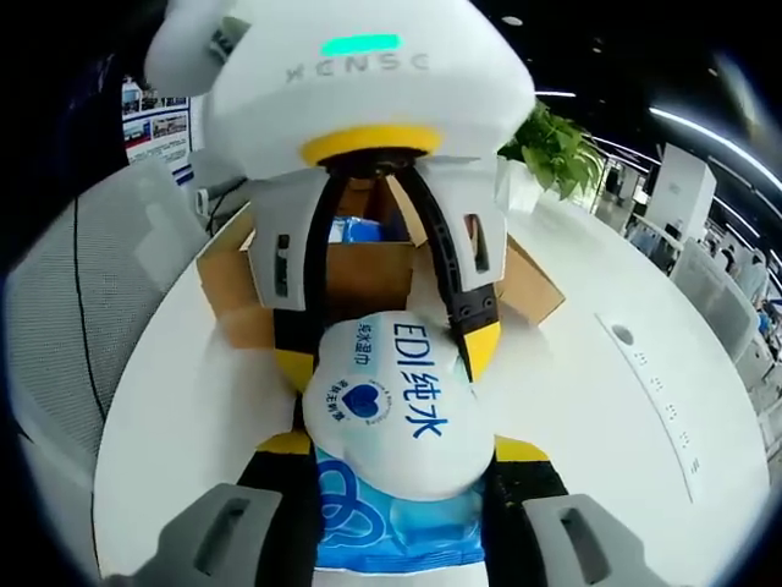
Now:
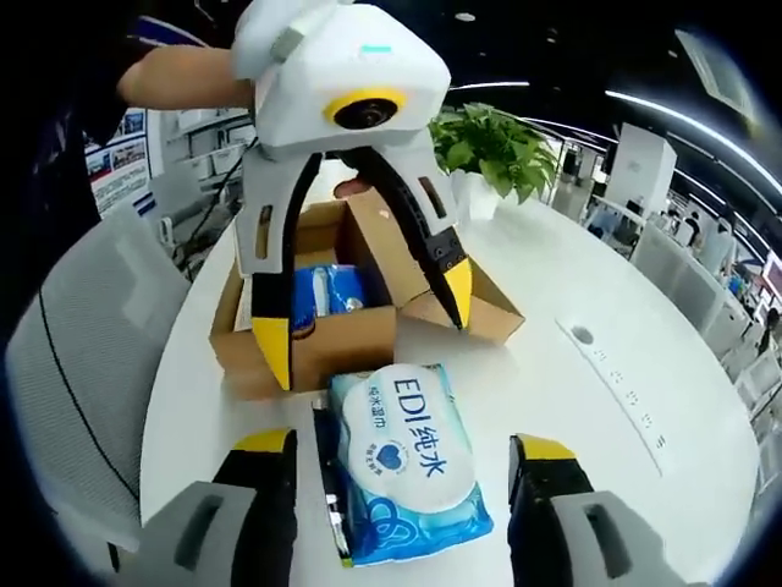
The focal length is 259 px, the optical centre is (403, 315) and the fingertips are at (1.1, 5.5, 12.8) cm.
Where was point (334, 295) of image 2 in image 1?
[349, 238]
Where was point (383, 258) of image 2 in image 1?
[409, 213]
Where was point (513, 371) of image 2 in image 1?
[546, 355]
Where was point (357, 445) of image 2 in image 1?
[321, 379]
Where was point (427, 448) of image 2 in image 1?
[421, 398]
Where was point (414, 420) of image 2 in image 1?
[411, 363]
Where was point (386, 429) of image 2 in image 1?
[368, 368]
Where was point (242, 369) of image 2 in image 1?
[231, 307]
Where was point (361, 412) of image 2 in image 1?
[340, 345]
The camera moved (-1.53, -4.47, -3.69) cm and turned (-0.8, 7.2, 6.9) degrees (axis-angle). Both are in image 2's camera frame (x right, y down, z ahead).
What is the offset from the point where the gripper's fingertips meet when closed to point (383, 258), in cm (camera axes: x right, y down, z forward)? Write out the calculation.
Match in image 1: (409, 213)
Lens distortion: too large to triangulate
Depth by eye: about 26.2 cm
Right of the camera: about -2.1 cm
Down from the camera: about -5.9 cm
Offset = (right, down, depth) - fingertips = (-2.1, -5.9, 26.2) - (1.1, 5.5, 12.8) = (-3.2, -11.4, 13.4) cm
Between the fingers? no
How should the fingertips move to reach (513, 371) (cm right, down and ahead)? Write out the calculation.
Match in image 1: (546, 355)
Lens distortion: too large to triangulate
Depth by eye: about 27.1 cm
Right of the camera: about 12.6 cm
Down from the camera: about 6.3 cm
Offset = (right, down, depth) - fingertips = (12.6, 6.3, 27.1) - (1.1, 5.5, 12.8) = (11.5, 0.8, 14.3) cm
Between the fingers? no
